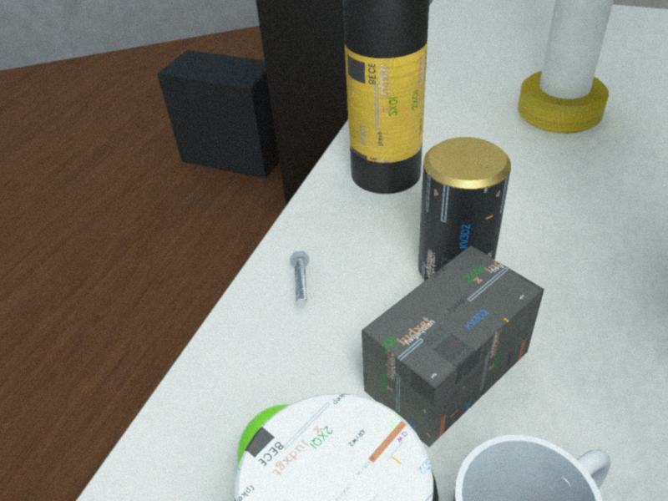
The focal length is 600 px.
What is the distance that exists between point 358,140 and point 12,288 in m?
1.56

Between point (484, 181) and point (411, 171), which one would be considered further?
point (411, 171)

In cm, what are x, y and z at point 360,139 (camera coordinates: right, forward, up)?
(2.6, 59.4, 11.0)

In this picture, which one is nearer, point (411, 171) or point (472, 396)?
point (472, 396)

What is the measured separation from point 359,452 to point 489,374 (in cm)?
20.4

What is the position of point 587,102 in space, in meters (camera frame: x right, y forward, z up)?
(0.283, 0.669, 0.165)

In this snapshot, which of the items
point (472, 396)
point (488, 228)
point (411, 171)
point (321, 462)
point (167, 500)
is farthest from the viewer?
point (411, 171)

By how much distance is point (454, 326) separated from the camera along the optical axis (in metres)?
0.40

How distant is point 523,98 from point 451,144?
277mm

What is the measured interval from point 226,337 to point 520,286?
23.9 cm

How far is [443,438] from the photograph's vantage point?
42.2 centimetres

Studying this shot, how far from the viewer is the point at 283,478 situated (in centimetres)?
24.7

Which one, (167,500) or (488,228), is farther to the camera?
(488,228)

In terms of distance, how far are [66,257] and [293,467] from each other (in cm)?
182.2

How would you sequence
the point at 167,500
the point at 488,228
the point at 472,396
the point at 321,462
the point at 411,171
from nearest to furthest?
the point at 321,462 < the point at 167,500 < the point at 472,396 < the point at 488,228 < the point at 411,171

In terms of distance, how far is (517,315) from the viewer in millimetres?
407

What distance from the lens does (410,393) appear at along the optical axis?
0.40m

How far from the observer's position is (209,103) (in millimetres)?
1979

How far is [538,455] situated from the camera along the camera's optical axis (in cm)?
30.9

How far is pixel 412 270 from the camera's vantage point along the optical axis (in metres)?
0.54

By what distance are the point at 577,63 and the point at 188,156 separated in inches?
68.49

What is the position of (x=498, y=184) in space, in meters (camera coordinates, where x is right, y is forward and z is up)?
(0.121, 0.441, 0.048)

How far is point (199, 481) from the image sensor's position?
41.0cm
